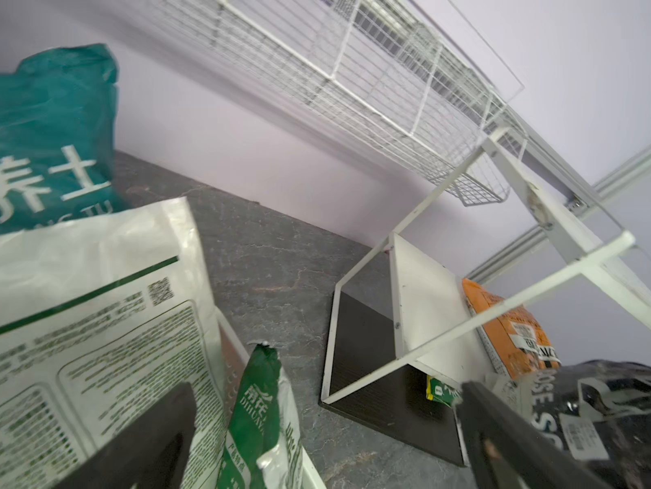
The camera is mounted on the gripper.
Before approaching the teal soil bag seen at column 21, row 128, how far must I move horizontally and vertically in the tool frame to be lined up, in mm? Left: 171 millimeters, up: 71 millimeters.
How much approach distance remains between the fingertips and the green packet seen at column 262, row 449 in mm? Around 25 millimeters.
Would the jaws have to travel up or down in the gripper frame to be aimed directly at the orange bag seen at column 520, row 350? Down.
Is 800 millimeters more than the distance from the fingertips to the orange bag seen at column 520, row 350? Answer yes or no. Yes.
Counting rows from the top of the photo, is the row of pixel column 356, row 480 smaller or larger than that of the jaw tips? Larger.
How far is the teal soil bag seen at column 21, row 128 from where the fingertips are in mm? Around 212 millimeters.
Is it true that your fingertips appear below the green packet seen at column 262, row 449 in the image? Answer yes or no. No.
